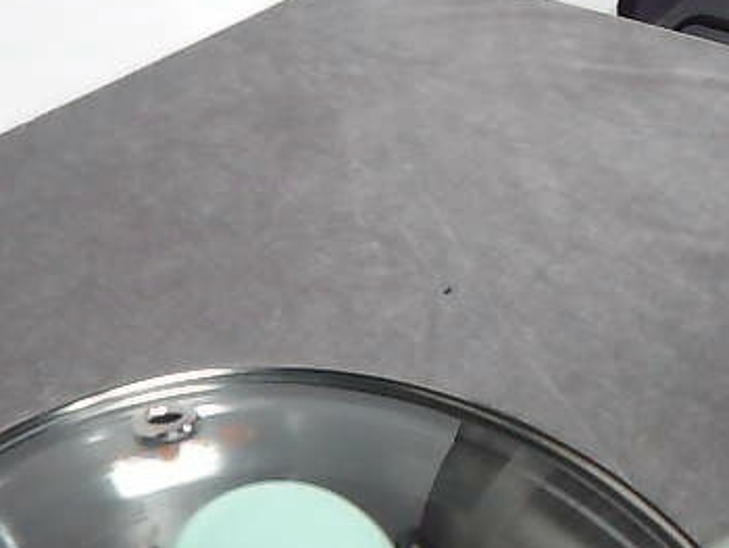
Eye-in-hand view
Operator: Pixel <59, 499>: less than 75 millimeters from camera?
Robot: No
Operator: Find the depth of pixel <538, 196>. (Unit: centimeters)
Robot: 53.8 centimeters
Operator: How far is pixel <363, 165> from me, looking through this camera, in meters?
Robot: 0.556 meters
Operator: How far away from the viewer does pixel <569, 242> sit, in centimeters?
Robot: 50.3 centimeters
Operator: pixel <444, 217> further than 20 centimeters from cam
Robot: Yes
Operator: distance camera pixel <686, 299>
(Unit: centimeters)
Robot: 46.9 centimeters
